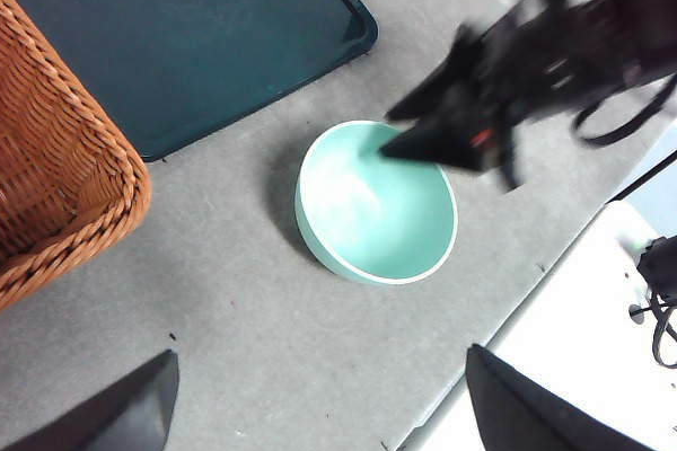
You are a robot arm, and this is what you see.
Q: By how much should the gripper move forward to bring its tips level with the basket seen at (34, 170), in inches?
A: 8.0 in
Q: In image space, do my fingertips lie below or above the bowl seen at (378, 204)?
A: Below
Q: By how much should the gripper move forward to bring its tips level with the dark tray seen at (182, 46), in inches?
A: 12.3 in
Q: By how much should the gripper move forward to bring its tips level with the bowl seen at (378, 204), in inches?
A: 11.5 in
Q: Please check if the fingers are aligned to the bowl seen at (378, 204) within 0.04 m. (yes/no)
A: No
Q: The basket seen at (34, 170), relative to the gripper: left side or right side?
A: Left
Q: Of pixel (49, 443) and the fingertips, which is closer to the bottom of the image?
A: Pixel (49, 443)
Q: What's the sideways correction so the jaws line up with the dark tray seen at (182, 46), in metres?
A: 0.109 m to the left
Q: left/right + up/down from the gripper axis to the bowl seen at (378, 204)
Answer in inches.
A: 1.7 in to the right; 1.9 in down
